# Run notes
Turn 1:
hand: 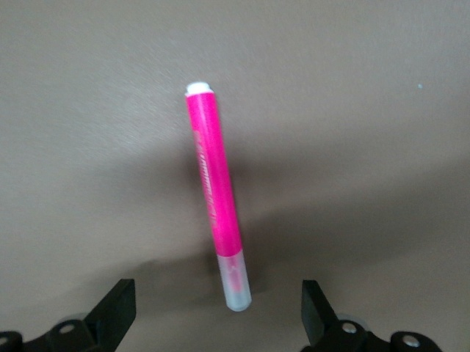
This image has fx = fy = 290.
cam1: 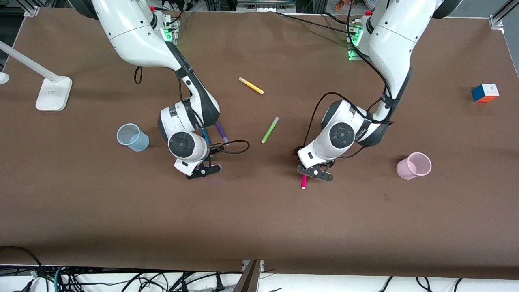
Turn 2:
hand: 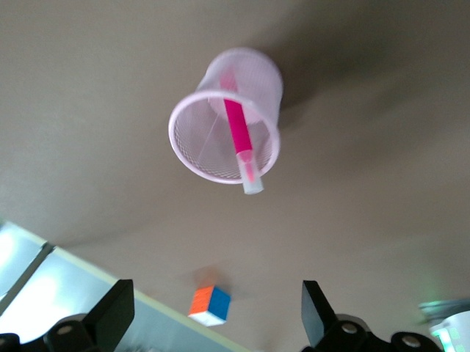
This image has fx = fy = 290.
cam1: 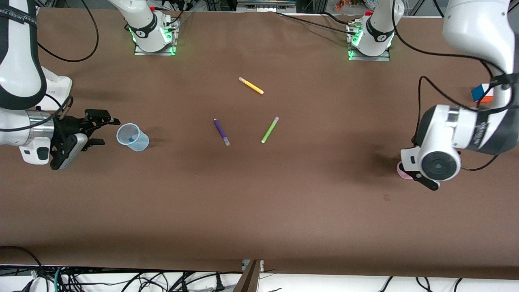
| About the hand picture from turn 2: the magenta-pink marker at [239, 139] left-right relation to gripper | Right. |
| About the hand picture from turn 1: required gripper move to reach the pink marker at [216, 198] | Left 0.1 cm, then up 5.3 cm, then back 1.0 cm. |
